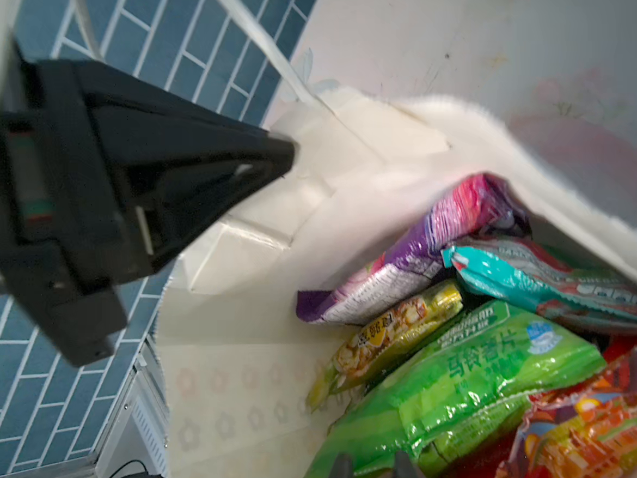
To grab the teal packet at (x=540, y=282), should the operator jog the gripper to the left or right, as seen in the camera image?
right
Is the red packet at (x=598, y=429) the wrong answer to 'which is more to the left in this image, the red packet at (x=598, y=429) or the bright green packet at (x=456, y=389)?'
yes
Suppose you list the objects from nearest to farthest relative to the camera. Is the yellow packet at (x=388, y=332) listed earlier than the red packet at (x=598, y=429)?
no
If I crop a thin strip at a time from the left side, which of the yellow packet at (x=388, y=332) or the teal packet at (x=540, y=282) stays in the picture longer?
the teal packet
Exchanging the red packet at (x=598, y=429) with the yellow packet at (x=388, y=332), does the yellow packet at (x=388, y=332) travel toward the image's left or right side?
right
Pulling the purple packet at (x=428, y=242) toward the side edge of the photo it's farthest from: right or left?
left
